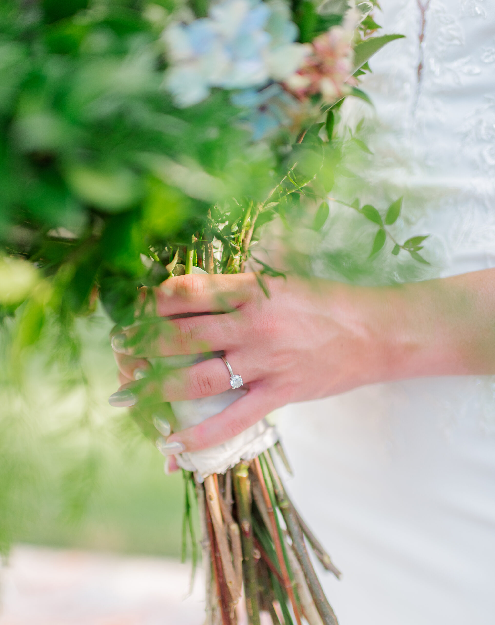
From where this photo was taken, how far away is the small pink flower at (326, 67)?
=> 25.3 cm
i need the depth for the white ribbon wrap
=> 36.3 cm
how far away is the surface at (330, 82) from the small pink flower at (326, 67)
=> 0.6 cm
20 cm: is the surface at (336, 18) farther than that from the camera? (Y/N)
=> Y
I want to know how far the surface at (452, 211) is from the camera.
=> 43.4 cm
